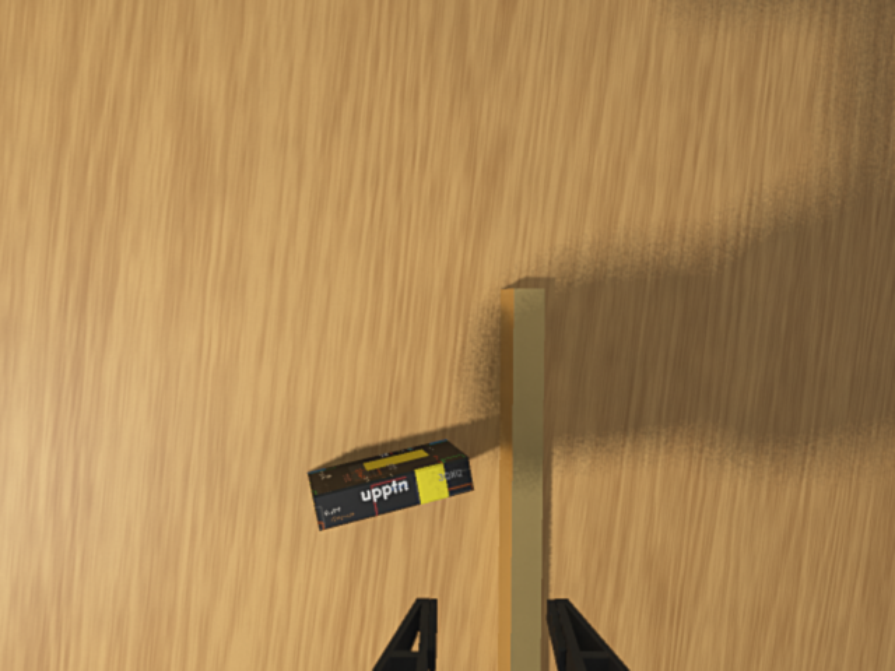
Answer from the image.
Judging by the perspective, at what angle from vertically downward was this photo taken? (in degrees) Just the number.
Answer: 15
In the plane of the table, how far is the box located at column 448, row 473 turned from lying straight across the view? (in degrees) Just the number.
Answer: 10
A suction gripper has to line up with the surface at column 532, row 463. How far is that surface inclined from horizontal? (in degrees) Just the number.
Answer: 0
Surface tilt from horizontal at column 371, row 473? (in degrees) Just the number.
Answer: 90
